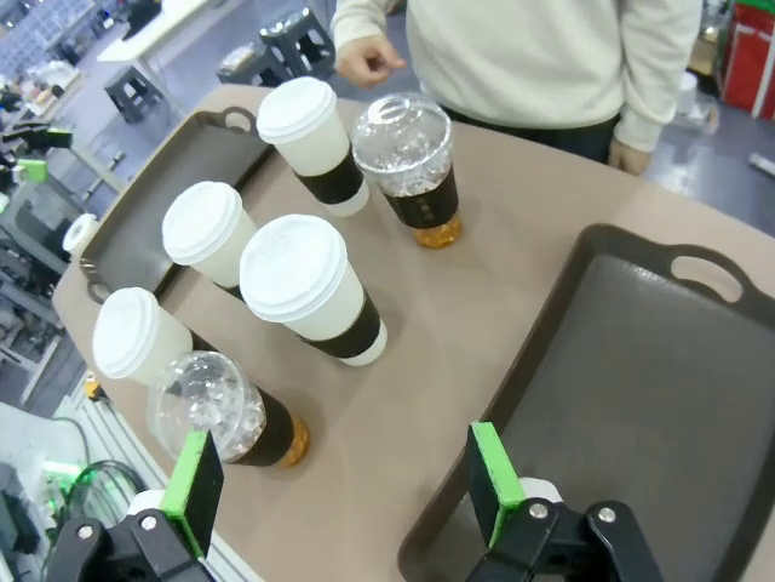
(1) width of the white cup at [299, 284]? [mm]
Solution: 80 millimetres
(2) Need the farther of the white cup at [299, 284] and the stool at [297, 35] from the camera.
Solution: the stool
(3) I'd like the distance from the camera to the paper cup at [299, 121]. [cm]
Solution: 35.8 centimetres
